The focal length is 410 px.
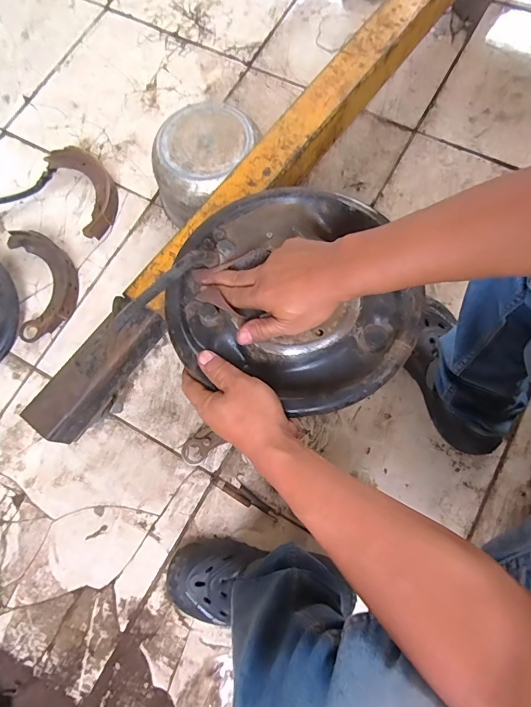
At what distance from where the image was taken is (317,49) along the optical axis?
3.087 feet

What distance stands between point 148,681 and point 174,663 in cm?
4.7

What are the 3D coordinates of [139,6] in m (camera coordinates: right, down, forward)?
(-0.297, -0.819, 1.012)

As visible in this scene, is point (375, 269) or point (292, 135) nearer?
point (375, 269)

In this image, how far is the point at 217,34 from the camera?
970 millimetres

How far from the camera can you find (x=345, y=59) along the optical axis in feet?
2.328

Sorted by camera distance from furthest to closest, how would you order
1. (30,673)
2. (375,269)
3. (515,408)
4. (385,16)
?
(385,16) > (30,673) > (515,408) > (375,269)

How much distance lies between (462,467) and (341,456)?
20.0 centimetres

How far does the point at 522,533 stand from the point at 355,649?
7.91 inches

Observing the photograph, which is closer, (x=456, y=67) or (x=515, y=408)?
(x=515, y=408)

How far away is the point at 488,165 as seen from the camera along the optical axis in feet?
2.713

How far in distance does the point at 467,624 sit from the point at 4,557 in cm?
73.6

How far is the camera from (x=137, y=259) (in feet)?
2.671

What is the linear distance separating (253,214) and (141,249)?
16.15 inches

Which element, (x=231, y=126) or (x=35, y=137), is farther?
(x=35, y=137)

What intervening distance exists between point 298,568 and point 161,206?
0.713 meters

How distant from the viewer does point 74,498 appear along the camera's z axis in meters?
0.696

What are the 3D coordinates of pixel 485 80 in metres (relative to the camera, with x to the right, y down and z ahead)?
(0.460, -0.567, 0.864)

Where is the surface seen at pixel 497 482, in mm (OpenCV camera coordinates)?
(382, 212, 651)

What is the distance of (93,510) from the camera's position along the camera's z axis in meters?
0.690

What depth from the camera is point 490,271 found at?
31.0cm

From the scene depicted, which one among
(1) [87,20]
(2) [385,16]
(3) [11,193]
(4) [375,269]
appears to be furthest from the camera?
(1) [87,20]

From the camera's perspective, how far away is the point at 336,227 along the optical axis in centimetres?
48.3
